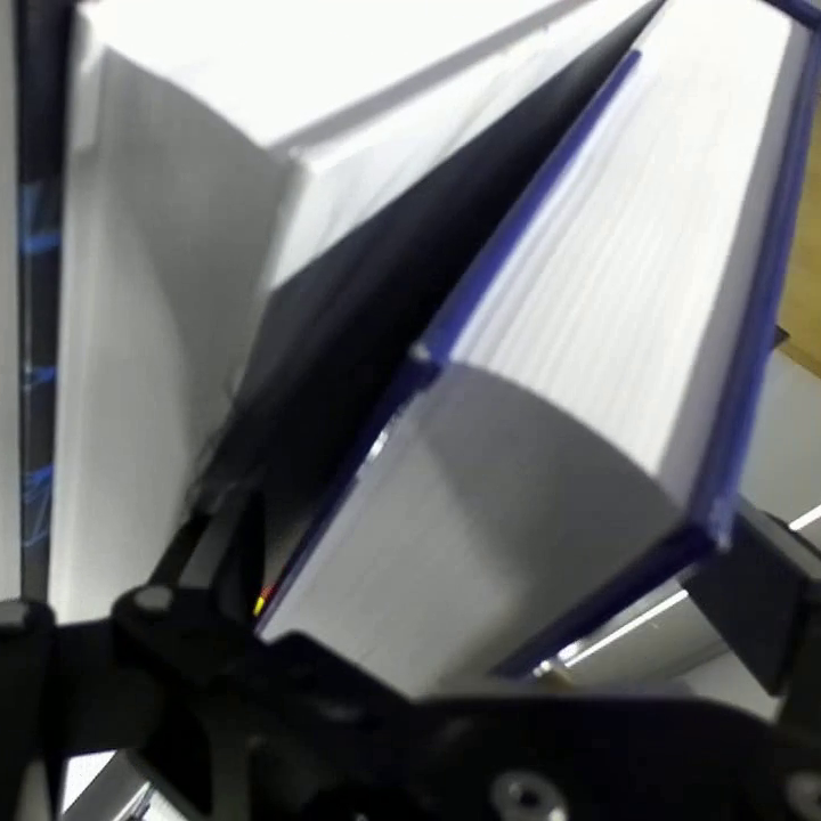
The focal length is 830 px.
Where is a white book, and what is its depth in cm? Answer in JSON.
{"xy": [269, 112], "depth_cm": 9.6}
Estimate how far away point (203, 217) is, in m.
0.10
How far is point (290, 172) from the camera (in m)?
0.09
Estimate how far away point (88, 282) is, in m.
0.13
